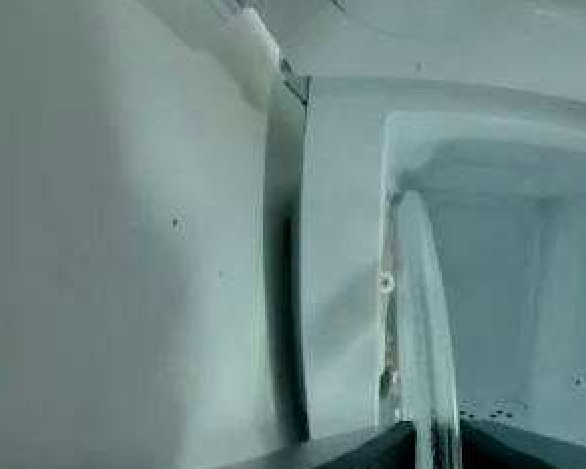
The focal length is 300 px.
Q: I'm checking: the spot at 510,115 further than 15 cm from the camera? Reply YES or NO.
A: NO
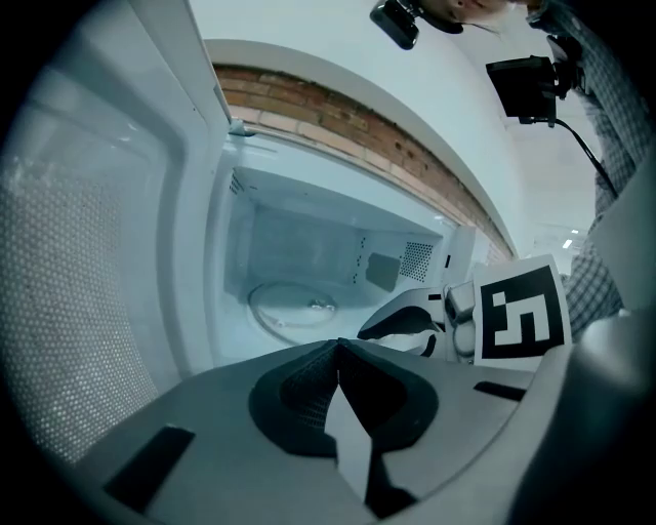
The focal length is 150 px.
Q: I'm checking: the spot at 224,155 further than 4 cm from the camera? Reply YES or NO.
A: YES
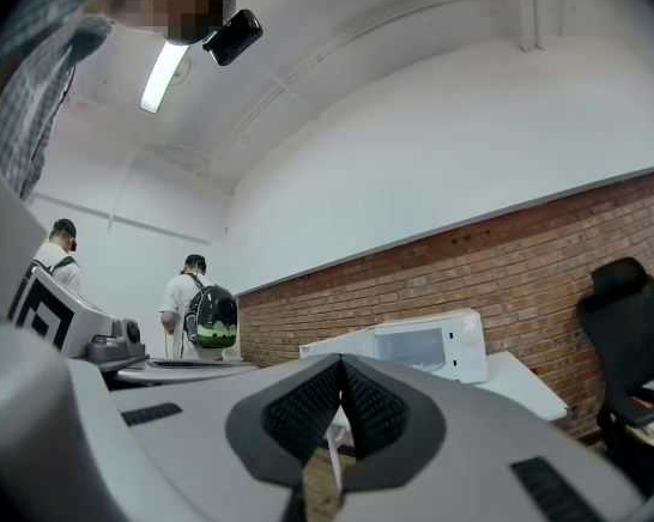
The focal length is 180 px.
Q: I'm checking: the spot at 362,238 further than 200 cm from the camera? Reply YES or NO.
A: NO
